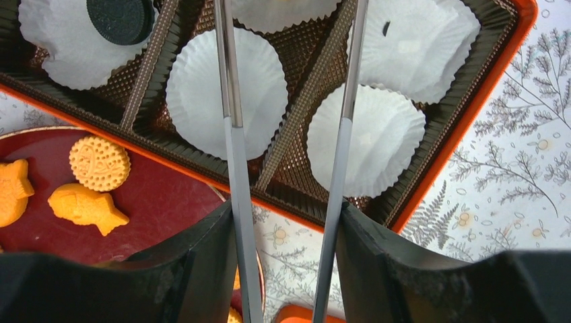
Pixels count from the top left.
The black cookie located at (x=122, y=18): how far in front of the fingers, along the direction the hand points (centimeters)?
13.2cm

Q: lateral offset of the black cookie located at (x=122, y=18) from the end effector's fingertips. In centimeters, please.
left by 11.9cm

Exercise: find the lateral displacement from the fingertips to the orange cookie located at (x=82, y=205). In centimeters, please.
left by 17.4cm

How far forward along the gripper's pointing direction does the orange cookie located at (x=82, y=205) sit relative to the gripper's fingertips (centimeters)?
4.9cm

